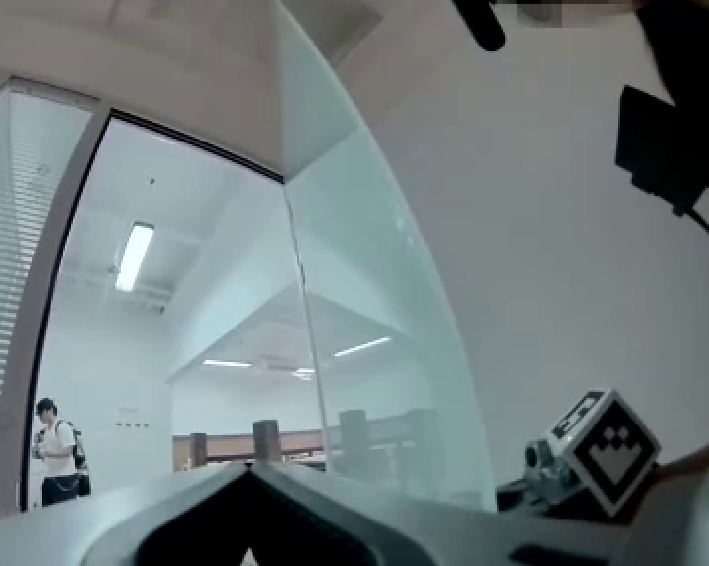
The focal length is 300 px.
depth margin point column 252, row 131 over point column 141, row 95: 45cm
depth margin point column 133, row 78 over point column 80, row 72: 21cm
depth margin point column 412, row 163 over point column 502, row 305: 36cm
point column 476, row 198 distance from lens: 111cm
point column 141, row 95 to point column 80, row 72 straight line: 29cm
